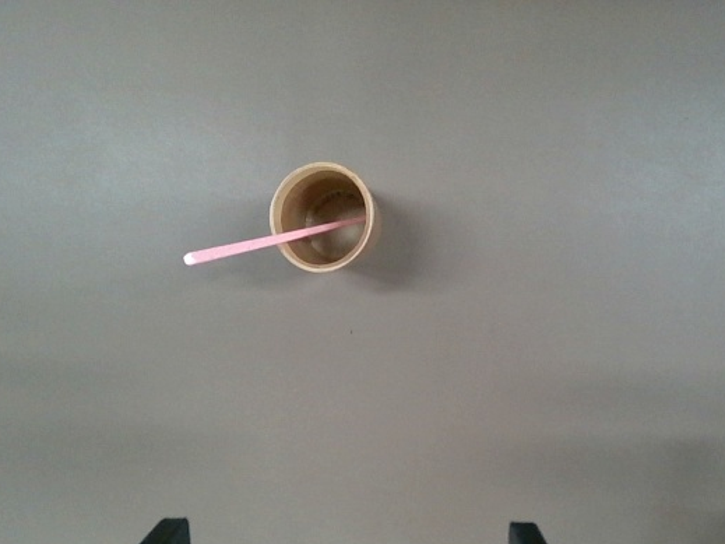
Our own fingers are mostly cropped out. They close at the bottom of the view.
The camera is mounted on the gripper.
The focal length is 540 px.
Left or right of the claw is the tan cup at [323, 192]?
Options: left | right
left
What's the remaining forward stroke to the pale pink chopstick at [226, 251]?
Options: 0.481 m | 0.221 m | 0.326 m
0.221 m
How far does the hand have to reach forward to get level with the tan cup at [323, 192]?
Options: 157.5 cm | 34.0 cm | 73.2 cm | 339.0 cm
34.0 cm
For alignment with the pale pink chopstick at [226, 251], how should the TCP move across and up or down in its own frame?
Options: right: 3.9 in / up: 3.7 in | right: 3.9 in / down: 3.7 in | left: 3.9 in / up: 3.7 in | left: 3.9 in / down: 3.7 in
left: 3.9 in / up: 3.7 in
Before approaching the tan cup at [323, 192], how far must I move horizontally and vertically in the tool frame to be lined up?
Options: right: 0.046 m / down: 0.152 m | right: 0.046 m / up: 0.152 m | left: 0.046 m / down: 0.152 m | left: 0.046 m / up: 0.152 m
left: 0.046 m / up: 0.152 m
